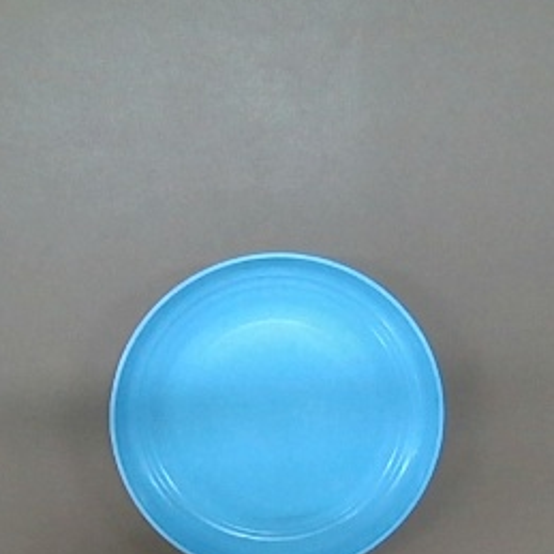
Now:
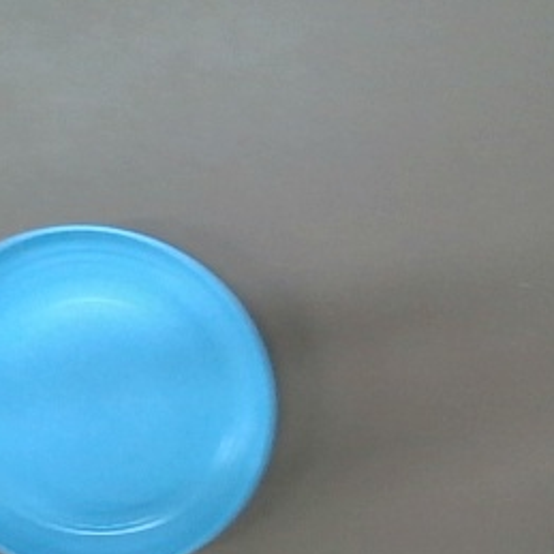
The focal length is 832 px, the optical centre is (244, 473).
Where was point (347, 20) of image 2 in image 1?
out of view
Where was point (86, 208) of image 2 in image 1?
[302, 241]
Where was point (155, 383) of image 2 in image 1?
[334, 406]
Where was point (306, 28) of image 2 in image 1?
[523, 113]
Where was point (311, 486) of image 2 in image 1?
[454, 520]
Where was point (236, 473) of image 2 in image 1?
[395, 498]
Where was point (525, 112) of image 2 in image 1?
out of view
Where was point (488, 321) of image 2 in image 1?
out of view
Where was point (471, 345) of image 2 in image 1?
out of view
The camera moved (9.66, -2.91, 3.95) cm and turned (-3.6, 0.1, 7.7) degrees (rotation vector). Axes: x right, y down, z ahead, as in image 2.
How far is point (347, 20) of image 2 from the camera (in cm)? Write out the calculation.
Match in image 1: out of view, so can't triangulate
Estimated depth ≈ 41.9 cm
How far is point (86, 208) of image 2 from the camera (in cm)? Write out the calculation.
Match in image 1: (302, 241)
Lens distortion: small
With the camera's turn undone = (302, 241) rotated by (3.6, -0.1, -7.7) degrees = (266, 178)
Parallax in x = 266 − 86 = 180 px
Pixels from centre = 266 − 244 = 22 px
Depth = (focal length × move right − pixels from centre × move ahead) / parallax = (832 × 9.66 − 22 × 3.95) / 180 = (8037.12 − 86.9) / 180 = 7950.22 / 180 = 44.2 cm
